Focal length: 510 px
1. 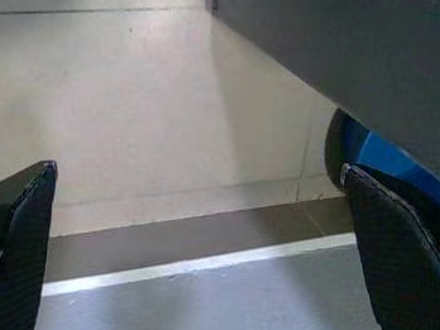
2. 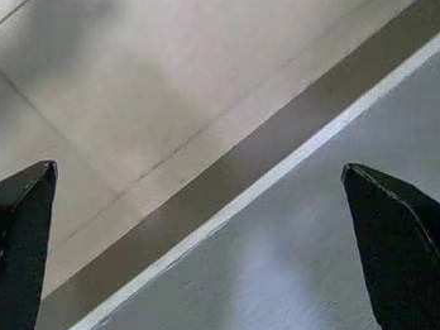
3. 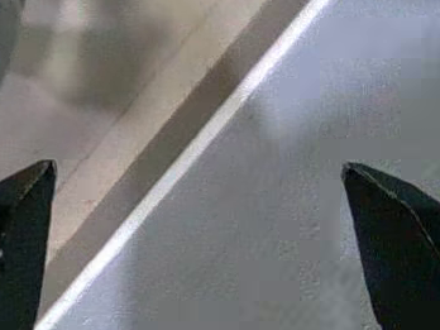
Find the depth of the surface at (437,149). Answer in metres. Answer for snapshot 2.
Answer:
~0.582 metres
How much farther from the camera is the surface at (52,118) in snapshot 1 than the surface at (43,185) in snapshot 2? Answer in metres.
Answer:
0.570 metres
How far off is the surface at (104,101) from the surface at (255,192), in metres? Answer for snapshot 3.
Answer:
~0.258 metres
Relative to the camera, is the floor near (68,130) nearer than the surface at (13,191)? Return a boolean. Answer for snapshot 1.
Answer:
false
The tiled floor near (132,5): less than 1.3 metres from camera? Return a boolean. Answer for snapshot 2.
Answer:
true
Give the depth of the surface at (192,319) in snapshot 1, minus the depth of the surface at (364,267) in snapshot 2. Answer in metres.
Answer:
0.554 metres
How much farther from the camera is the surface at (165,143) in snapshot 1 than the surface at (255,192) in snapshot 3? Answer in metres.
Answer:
0.224 metres
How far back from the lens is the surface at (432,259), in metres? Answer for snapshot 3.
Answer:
~0.089 metres
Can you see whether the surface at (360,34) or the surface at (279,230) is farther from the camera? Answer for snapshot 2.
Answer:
the surface at (360,34)
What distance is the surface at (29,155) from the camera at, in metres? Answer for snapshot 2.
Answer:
~0.684 metres
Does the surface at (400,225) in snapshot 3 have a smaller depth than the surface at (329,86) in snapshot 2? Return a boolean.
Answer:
true
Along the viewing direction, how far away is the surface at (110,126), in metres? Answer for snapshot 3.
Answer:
~0.682 metres
